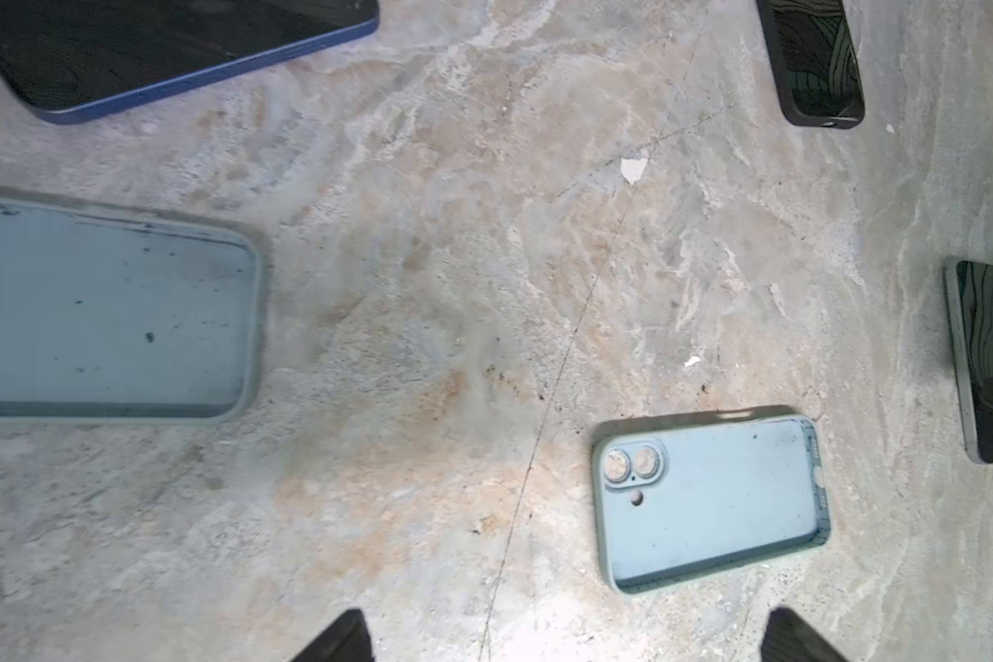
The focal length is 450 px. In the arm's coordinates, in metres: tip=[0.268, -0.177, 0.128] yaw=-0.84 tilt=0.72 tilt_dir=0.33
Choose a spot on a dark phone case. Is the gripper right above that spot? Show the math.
Dark phone case: at (853, 115)
Going straight down, the gripper lands at: (472, 541)
Gap right in the image ≈ 0.267 m
Gap up in the image ≈ 0.266 m
Image right, in the arm's axes = (cos(yaw), sin(yaw)) = (cos(-0.84), sin(-0.84)) = (0.667, -0.745)
Image up, in the arm's axes = (-sin(yaw), cos(yaw)) = (0.745, 0.667)
Move = gap right · image right + gap up · image up = 0.267 · (0.667, -0.745) + 0.266 · (0.745, 0.667) = (0.376, -0.021) m
Goal = tip + move = (0.268, -0.177) + (0.376, -0.021) = (0.644, -0.198) m
Length of the move = √(0.376² + (-0.021)²) = 0.377 m
Lined up (within 0.02 m)? 0.377 ≥ 0.02, so no
